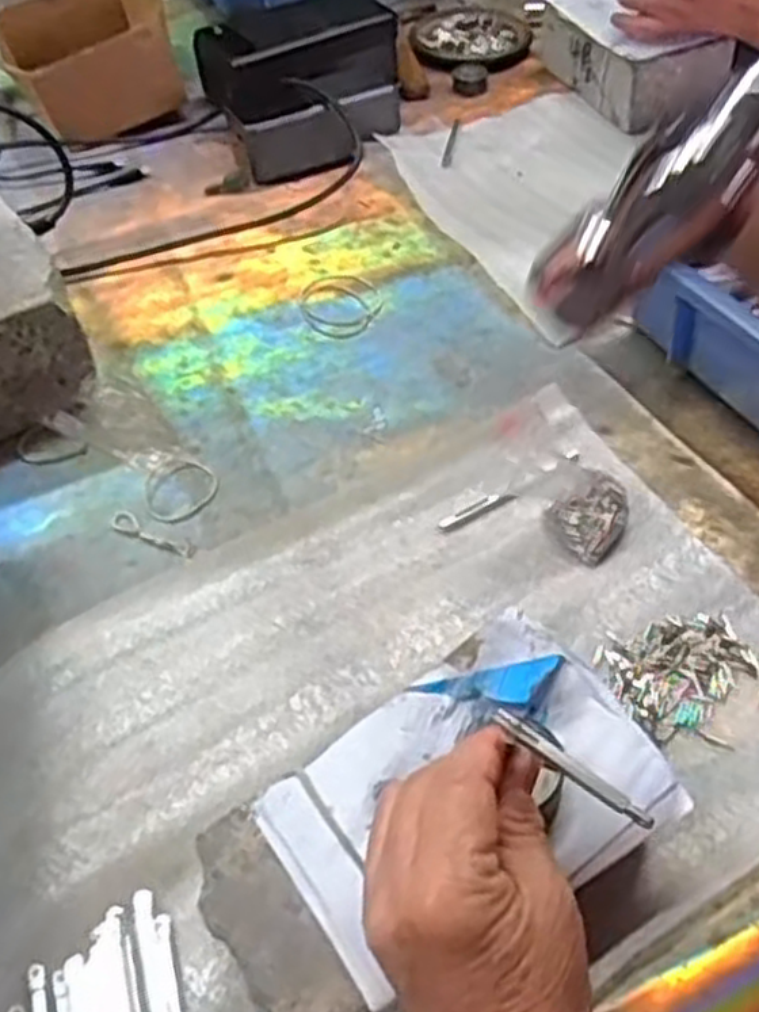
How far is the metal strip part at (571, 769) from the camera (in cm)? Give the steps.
Opposite edges: (496, 709), (648, 829)
True size ≈ 6.2 cm
Apparent size = sqrt((648 - 496)^2 + (829 - 709)^2) = 194 px
Focal length ≈ 970 px
Depth = focal length * true size / apparent size = 970 * 6.2 / 194 = 31.0 cm
